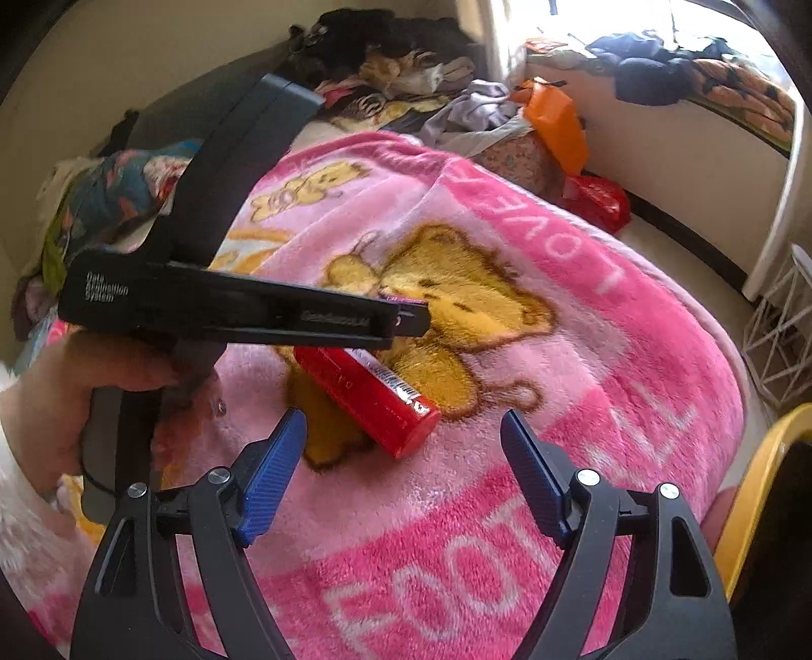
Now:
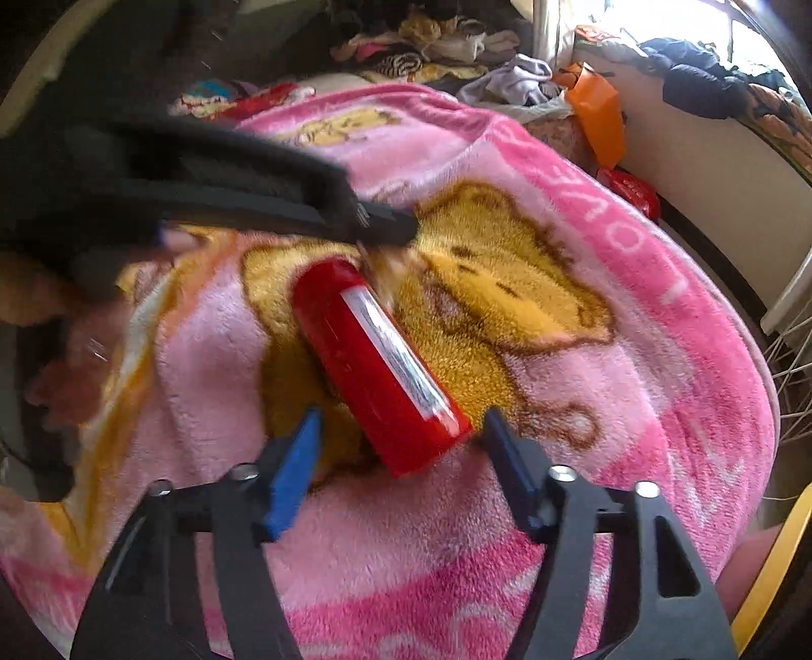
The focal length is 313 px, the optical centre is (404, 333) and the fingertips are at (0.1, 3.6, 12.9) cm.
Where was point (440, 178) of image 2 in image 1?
[405, 225]
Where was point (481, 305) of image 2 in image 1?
[441, 322]
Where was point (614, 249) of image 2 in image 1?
[552, 258]
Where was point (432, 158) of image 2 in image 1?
[399, 205]
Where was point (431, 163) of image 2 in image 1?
[398, 211]
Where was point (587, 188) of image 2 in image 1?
[530, 209]
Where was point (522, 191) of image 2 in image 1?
[472, 225]
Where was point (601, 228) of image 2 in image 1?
[541, 242]
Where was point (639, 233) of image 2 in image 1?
[576, 239]
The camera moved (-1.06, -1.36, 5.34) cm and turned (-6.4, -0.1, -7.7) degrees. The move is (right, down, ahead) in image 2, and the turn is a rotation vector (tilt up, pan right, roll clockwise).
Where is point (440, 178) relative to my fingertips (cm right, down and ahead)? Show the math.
In image 1: (405, 225)
Lens distortion: too large to triangulate
Depth by eye ≈ 21.6 cm
Right of the camera ≈ 2.7 cm
Down from the camera ≈ -11.8 cm
Offset = (right, down, depth) - fingertips = (2.7, -11.8, 21.6) - (0.1, 3.6, 12.9) = (2.6, -15.4, 8.7) cm
Between the fingers? no
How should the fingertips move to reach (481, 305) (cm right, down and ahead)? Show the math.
In image 1: (441, 322)
Lens distortion: too large to triangulate
Depth by eye ≈ 15.2 cm
Right of the camera = (x - centre x) · depth / focal length = (481 - 404) · 15.2 / 313 = 3.7 cm
Down from the camera = (y - centre y) · depth / focal length = (305 - 333) · 15.2 / 313 = -1.4 cm
Offset = (right, down, depth) - fingertips = (3.7, -1.4, 15.2) - (0.1, 3.6, 12.9) = (3.6, -5.0, 2.3) cm
Between the fingers? no
